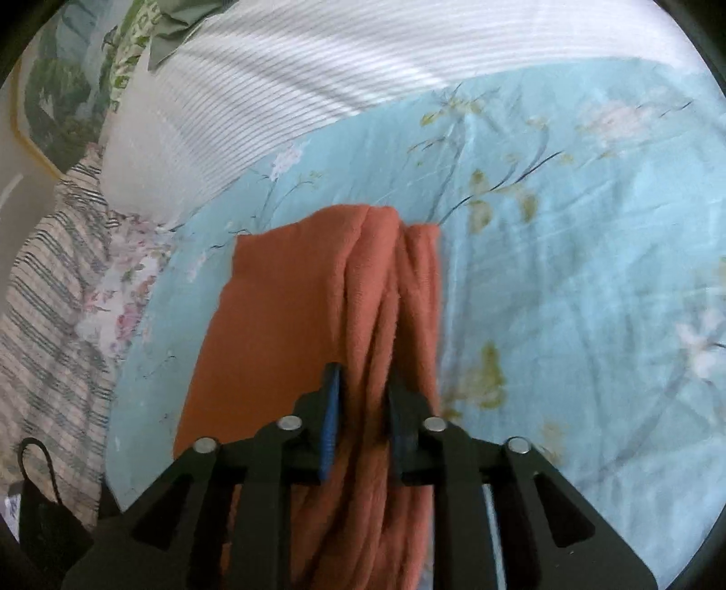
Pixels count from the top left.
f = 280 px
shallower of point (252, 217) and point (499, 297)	Point (499, 297)
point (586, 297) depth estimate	9.6 cm
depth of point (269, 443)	6.8 cm
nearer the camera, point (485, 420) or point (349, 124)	Point (485, 420)
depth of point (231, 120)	34.0 cm
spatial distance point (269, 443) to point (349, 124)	35.3 cm
